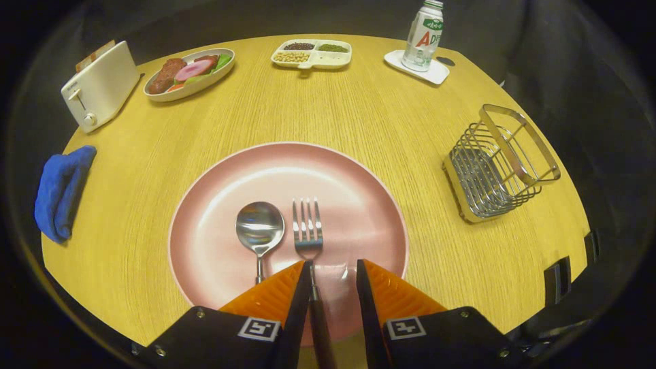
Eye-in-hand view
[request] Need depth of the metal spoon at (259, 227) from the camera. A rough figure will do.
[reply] 18 cm.
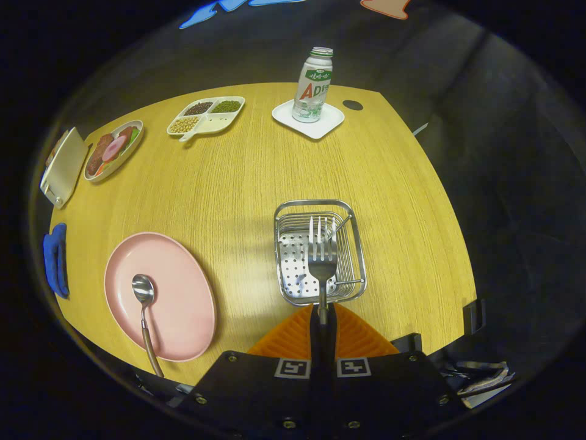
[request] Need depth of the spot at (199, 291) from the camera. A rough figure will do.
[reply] 22 cm.
